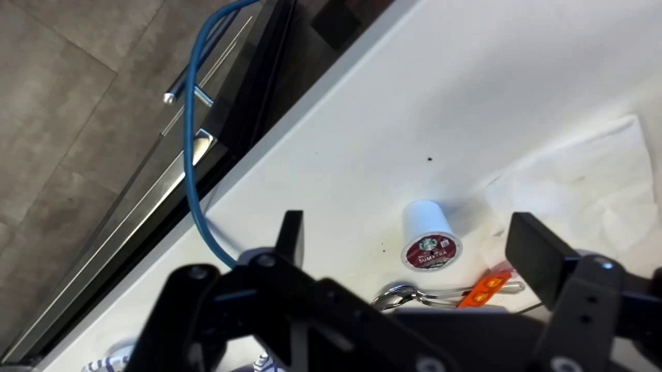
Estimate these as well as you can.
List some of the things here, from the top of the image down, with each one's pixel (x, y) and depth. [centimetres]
1. orange plastic object: [484, 289], 38.9 cm
2. metal spoon: [396, 296], 40.6 cm

